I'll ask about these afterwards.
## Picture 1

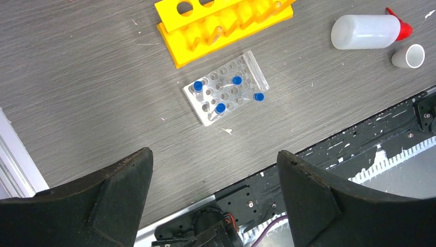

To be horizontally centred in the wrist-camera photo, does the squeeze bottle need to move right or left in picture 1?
left
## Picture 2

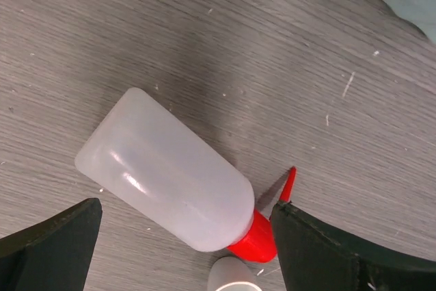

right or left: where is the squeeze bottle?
left
